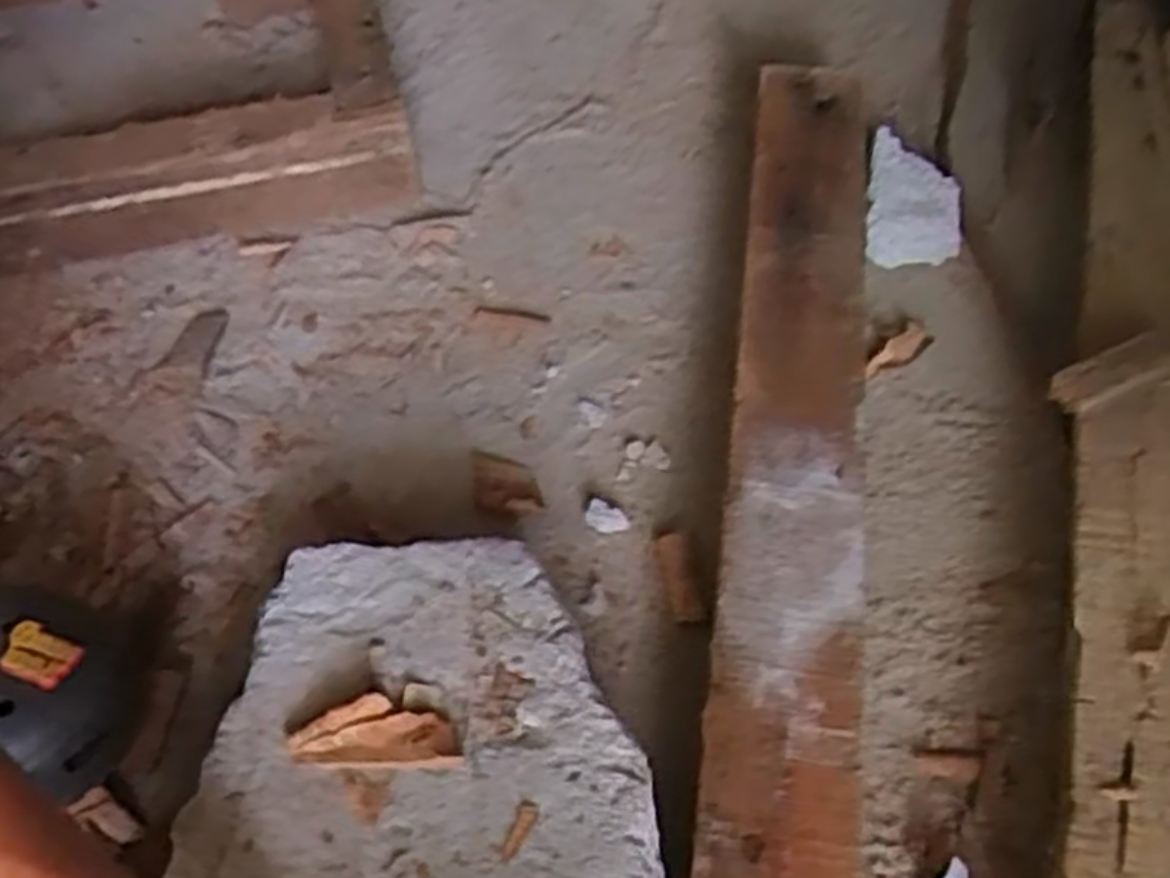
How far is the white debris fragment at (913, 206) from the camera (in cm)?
60.0
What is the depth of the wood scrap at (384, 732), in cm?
38.1
